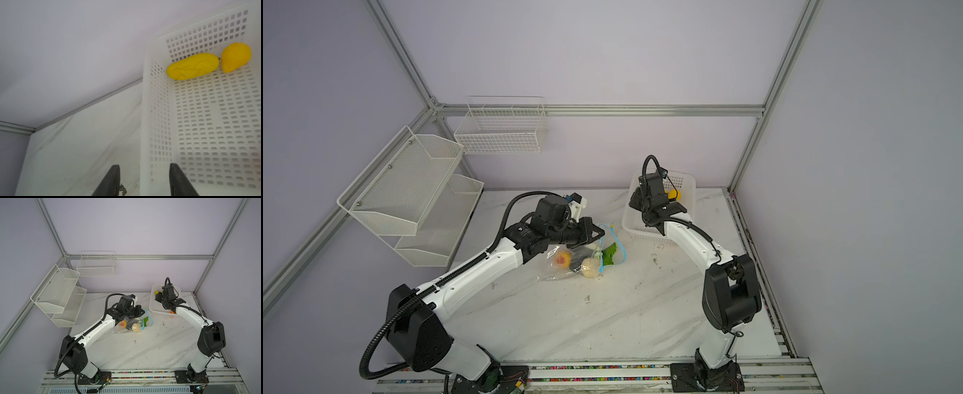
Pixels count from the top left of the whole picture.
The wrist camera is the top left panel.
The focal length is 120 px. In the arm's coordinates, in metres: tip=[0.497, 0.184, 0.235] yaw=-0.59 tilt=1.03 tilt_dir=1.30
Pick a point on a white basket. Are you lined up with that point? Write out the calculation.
White basket: at (145, 108)
Going straight down, the gripper lands at: (188, 169)
Gap right in the picture ≈ -0.046 m
Gap up in the picture ≈ 0.099 m
Picture right, in the arm's axes = (cos(yaw), sin(yaw)) = (cos(-0.59), sin(-0.59)) = (0.831, -0.556)
Picture up, in the arm's axes = (-sin(yaw), cos(yaw)) = (0.556, 0.831)
Move = gap right × picture right + gap up × picture up = -0.046 × (0.831, -0.556) + 0.099 × (0.556, 0.831) = (0.017, 0.108) m
Target = tip + move = (0.497, 0.184) + (0.017, 0.108) = (0.514, 0.292) m
Distance to move = √(0.017² + 0.108²) = 0.109 m
Lined up (within 0.02 m)? 0.109 ≥ 0.02, so no
